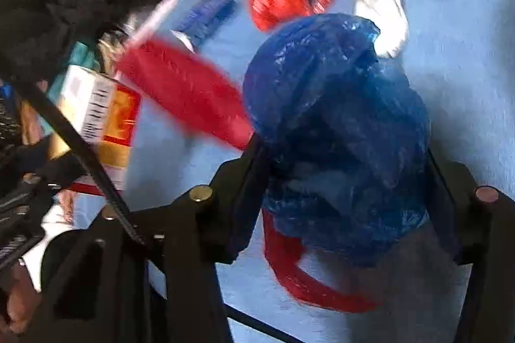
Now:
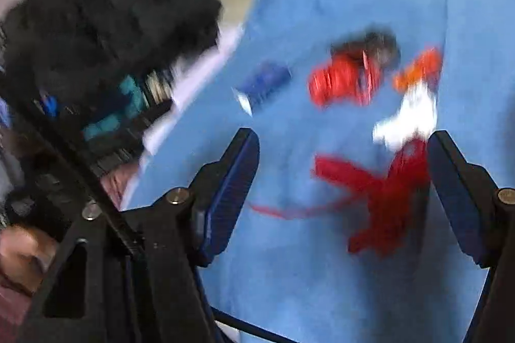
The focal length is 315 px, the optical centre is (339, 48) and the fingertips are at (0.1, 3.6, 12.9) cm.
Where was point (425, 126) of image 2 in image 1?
[392, 27]
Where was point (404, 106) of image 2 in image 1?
[359, 7]
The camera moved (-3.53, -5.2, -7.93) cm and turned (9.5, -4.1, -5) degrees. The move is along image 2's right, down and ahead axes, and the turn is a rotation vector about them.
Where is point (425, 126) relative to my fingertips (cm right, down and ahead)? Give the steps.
In image 1: (392, 27)
Lens distortion: too large to triangulate
Depth ≈ 31.4 cm
Right of the camera ≈ 9.0 cm
Down from the camera ≈ 8.2 cm
Offset = (right, down, depth) − fingertips = (9.0, 8.2, 31.4) − (0.1, 3.6, 12.9) = (8.9, 4.6, 18.5) cm
Between the fingers? no
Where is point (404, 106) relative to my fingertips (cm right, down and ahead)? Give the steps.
In image 1: (359, 7)
Lens distortion: small
Without the rotation = (359, 7) rotated by (-9.5, 4.1, 5) degrees = (383, 62)
Disparity in y = 62 − 106 = -44 px
Pixels from centre = 62 − 48 = 14 px
Depth = (focal length × move down − pixels from centre × move ahead) ÷ disparity = (315 × (-5.2) − 14 × (-7.93)) ÷ (-44) = (-1638 − (-111.02)) ÷ (-44) = -1526.98 ÷ (-44) = 34.7 cm
Right of the camera ≈ 7.3 cm
Down from the camera ≈ 6.6 cm
Offset = (right, down, depth) − fingertips = (7.3, 6.6, 34.7) − (0.1, 3.6, 12.9) = (7.2, 3.0, 21.8) cm
Between the fingers? no
